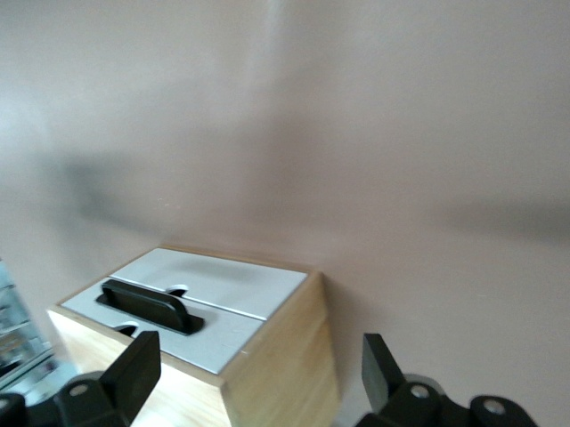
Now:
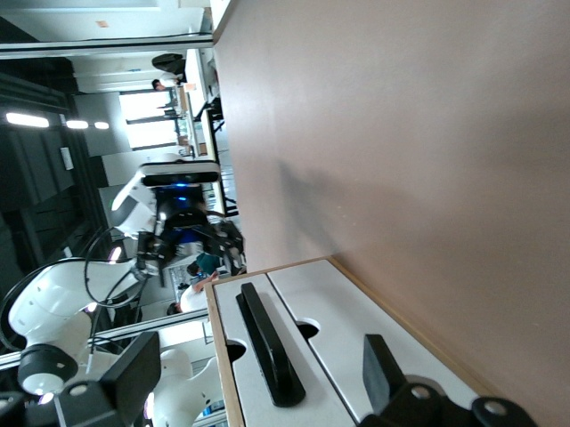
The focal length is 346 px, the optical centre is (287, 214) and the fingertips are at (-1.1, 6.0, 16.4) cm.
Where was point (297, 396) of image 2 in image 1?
[198, 324]
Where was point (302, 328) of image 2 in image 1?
[173, 293]
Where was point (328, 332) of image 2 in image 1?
[194, 286]
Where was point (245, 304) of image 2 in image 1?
[111, 299]
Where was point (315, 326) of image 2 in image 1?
[181, 288]
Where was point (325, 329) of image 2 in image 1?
[191, 285]
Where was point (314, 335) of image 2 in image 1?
[185, 292]
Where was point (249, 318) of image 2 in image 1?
[124, 305]
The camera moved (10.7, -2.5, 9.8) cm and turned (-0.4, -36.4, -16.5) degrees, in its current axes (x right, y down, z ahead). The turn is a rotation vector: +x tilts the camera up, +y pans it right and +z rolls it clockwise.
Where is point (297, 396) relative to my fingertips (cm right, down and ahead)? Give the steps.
Match in image 1: (198, 324)
Lens distortion: small
With the camera's turn undone = (198, 324) rotated by (0.4, 36.4, 16.5) degrees = (394, 326)
Shift in x = 394 - 297 = 97 px
Pixels from centre = 394 - 287 = 107 px
Depth = (focal length · move right - pixels from centre · move ahead) / shift = (346 · 10.7 - 107 · 9.8) / 97 = (3702.2 - 1048.6) / 97 = 2653.6 / 97 = 27.4 cm
Right of the camera = (x - centre x) · depth / focal length = (297 - 287) · 27.4 / 346 = 0.8 cm
Down from the camera = (y - centre y) · depth / focal length = (396 - 214) · 27.4 / 346 = 14.4 cm
From the fingertips = (right, down, depth) - fingertips = (0.8, 14.4, 27.4) - (-1.1, 6.0, 16.4) = (1.9, 8.4, 11.0) cm
Would closing now pinch that exact spot? no
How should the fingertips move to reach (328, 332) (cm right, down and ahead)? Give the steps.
Match in image 1: (194, 286)
Lens distortion: small
With the camera's turn undone = (194, 286) rotated by (0.4, 36.4, 16.5) degrees = (401, 288)
Shift in x = 401 - 328 = 73 px
Pixels from centre = 401 - 287 = 114 px
Depth = (focal length · move right - pixels from centre · move ahead) / shift = (346 · 10.7 - 114 · 9.8) / 73 = (3702.2 - 1117.2) / 73 = 2585 / 73 = 35.4 cm
Right of the camera = (x - centre x) · depth / focal length = (328 - 287) · 35.4 / 346 = 4.2 cm
Down from the camera = (y - centre y) · depth / focal length = (332 - 214) · 35.4 / 346 = 12.1 cm
From the fingertips = (right, down, depth) - fingertips = (4.2, 12.1, 35.4) - (-1.1, 6.0, 16.4) = (5.3, 6.1, 19.0) cm
Would closing now pinch that exact spot? no
